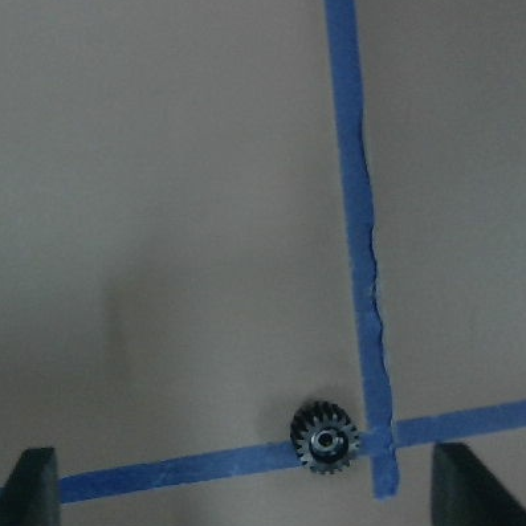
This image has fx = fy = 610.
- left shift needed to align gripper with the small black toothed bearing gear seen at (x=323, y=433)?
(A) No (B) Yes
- (A) No
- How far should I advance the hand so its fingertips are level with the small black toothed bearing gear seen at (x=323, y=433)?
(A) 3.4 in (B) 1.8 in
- (B) 1.8 in
